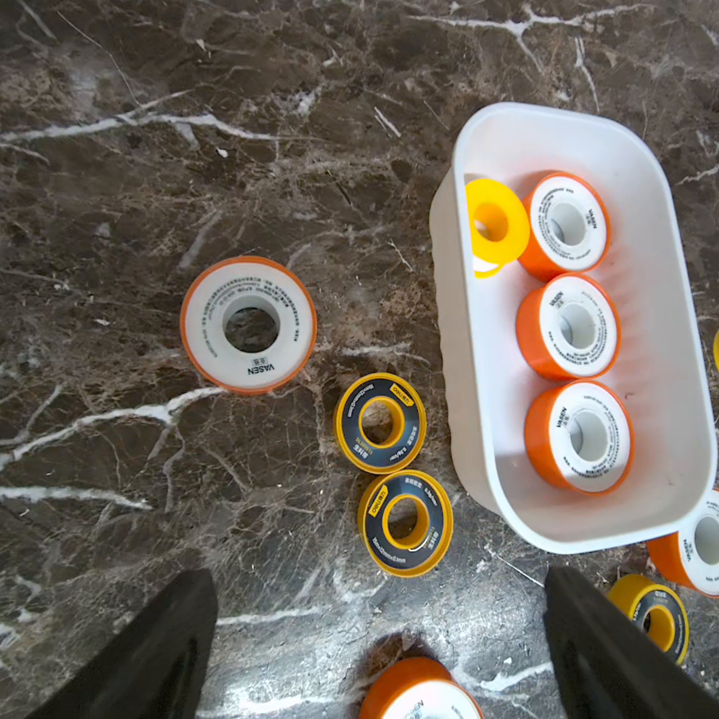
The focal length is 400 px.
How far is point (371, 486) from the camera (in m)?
0.238
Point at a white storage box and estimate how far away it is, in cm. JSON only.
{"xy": [519, 143], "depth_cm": 27.5}
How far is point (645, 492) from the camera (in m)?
0.253
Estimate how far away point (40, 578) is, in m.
0.198
